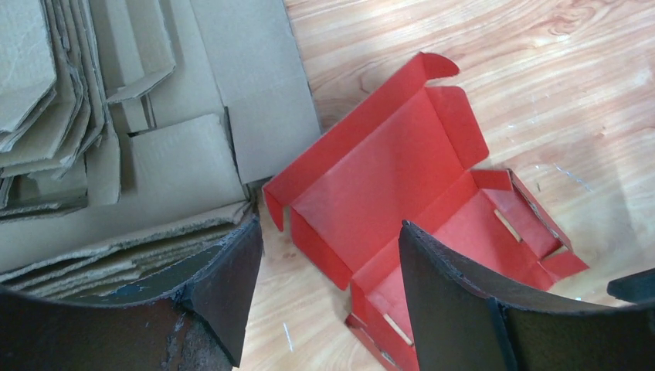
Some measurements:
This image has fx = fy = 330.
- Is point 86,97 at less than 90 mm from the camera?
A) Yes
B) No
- B) No
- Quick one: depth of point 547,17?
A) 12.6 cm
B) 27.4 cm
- B) 27.4 cm
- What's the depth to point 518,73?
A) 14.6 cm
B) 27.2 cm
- B) 27.2 cm
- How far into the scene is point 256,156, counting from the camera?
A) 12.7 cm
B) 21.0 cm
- B) 21.0 cm
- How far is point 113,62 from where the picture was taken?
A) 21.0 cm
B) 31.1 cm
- A) 21.0 cm
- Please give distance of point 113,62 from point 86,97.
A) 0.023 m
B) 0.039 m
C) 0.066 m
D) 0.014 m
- B) 0.039 m
